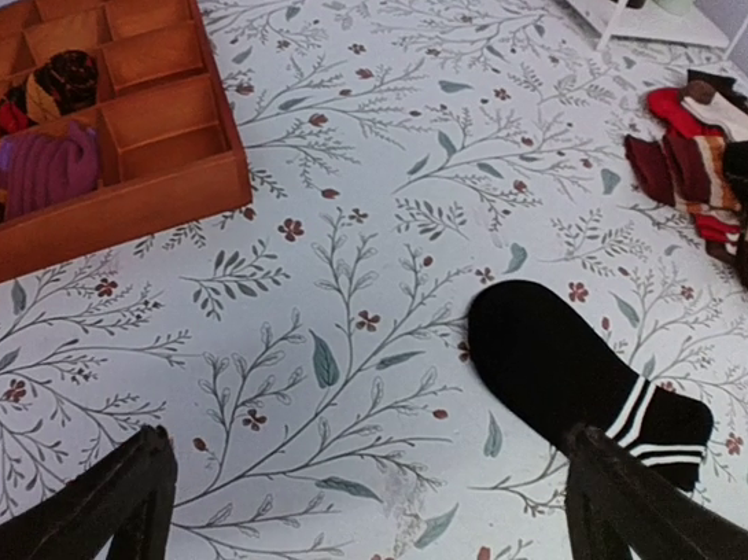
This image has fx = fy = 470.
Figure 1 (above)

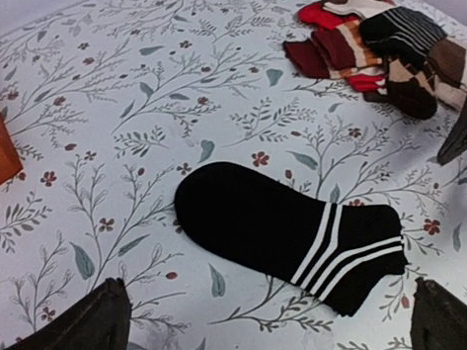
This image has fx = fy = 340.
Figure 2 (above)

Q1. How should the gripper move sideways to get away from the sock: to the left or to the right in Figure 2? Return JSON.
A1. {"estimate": "left"}

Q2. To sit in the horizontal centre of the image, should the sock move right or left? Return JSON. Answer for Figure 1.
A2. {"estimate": "left"}

